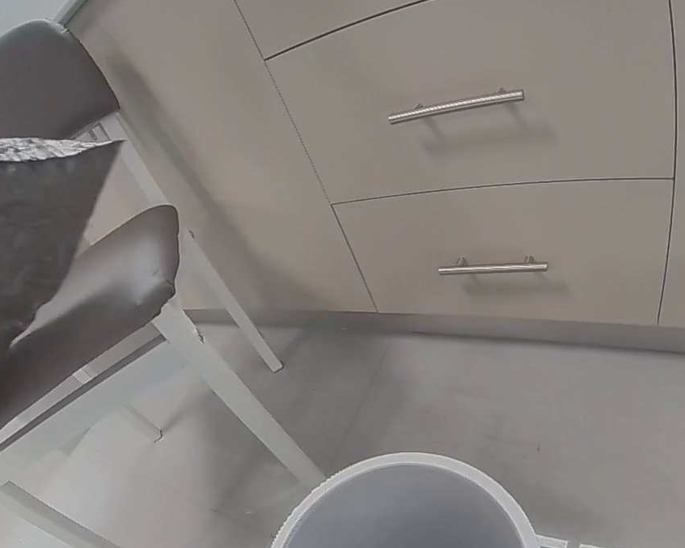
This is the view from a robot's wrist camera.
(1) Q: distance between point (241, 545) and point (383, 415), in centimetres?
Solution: Somewhere around 33.0 centimetres.
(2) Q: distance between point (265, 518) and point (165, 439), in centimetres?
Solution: Somewhere around 37.8 centimetres.
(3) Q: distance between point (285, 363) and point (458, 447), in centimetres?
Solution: Somewhere around 45.3 centimetres.
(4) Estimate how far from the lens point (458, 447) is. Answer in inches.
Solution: That's 23.4 inches.
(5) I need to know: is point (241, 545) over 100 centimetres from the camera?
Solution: nope
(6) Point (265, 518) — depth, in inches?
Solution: Close to 23.9 inches.
